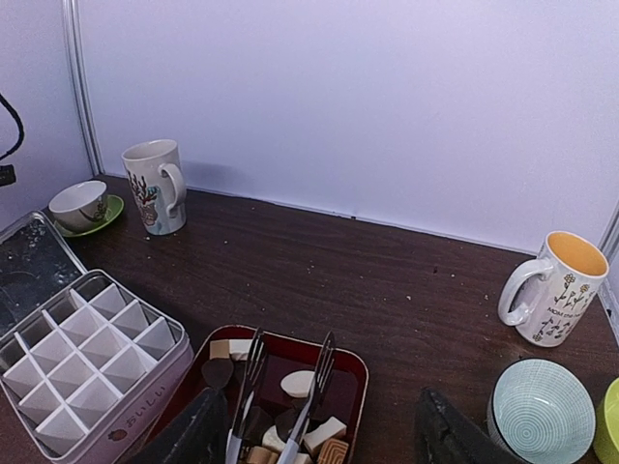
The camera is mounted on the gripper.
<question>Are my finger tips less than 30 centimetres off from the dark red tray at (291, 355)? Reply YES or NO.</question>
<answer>YES</answer>
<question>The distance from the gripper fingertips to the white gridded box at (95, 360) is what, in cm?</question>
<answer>around 26 centimetres</answer>
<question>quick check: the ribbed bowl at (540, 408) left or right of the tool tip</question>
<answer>right</answer>
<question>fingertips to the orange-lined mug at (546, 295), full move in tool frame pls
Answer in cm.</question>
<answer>right 25 centimetres, then down 9 centimetres, then forward 18 centimetres</answer>
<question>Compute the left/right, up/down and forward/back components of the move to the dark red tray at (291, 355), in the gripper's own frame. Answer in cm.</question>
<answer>left 2 centimetres, then down 15 centimetres, then forward 17 centimetres</answer>
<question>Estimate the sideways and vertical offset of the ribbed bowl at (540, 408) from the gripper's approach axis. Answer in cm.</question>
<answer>right 22 centimetres, then down 17 centimetres</answer>
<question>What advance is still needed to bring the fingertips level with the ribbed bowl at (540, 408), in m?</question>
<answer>around 0.08 metres</answer>
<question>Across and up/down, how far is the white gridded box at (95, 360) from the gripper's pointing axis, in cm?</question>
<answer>left 20 centimetres, then down 12 centimetres</answer>
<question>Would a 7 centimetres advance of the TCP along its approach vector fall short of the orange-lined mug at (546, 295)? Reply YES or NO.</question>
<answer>YES</answer>
